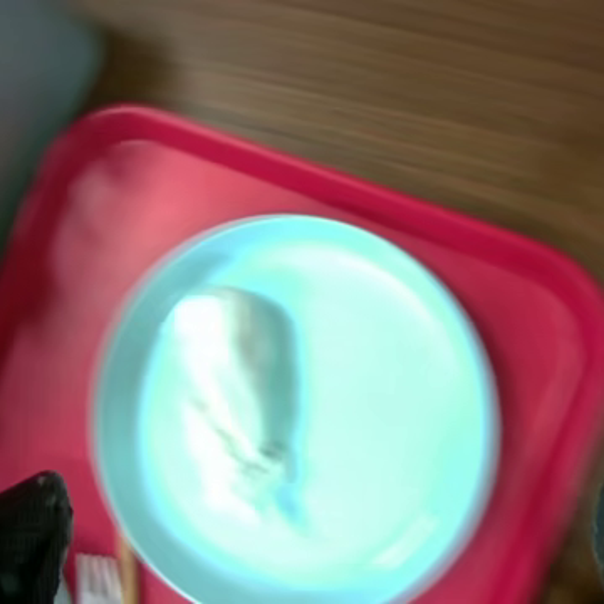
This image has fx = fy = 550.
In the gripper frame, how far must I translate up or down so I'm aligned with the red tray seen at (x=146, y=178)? up by 1.0cm
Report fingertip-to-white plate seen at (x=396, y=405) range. 15.7cm
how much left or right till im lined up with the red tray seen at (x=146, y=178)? left by 10.0cm
